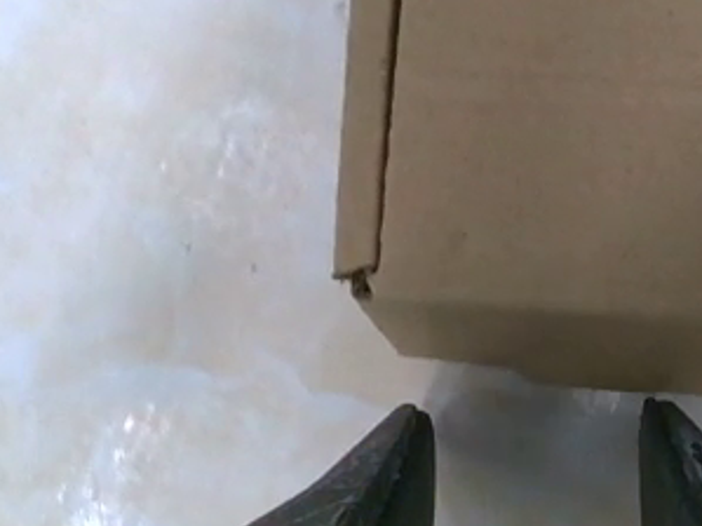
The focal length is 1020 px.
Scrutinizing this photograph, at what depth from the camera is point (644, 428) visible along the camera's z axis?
0.452 ft

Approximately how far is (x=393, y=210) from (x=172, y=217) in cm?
5.6

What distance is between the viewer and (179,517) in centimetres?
16.6

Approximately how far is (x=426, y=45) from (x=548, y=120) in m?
0.018

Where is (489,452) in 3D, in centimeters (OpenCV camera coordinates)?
(2.1, 2.8, 15.2)

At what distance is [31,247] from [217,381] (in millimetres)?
38

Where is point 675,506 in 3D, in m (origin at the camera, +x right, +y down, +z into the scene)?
(0.035, 0.026, 0.105)

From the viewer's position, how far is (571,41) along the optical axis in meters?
0.119

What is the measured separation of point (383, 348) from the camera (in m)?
0.158

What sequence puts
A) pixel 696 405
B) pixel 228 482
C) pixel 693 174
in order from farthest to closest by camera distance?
pixel 228 482
pixel 696 405
pixel 693 174

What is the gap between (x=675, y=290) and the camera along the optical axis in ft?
0.372

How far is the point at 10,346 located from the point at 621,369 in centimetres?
9.9

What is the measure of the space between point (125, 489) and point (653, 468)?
0.278 ft

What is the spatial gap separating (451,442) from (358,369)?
0.72 inches

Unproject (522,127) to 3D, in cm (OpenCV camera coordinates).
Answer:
(2.1, -1.6, 12.0)

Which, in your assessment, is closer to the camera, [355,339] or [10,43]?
[355,339]

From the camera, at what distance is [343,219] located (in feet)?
0.415

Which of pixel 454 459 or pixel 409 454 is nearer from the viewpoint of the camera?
pixel 409 454

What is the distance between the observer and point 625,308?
11.5cm

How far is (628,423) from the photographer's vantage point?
14.6 centimetres

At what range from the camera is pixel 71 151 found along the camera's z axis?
0.578ft

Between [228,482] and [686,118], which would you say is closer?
[686,118]

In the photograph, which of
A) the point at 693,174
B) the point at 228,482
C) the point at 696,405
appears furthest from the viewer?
the point at 228,482
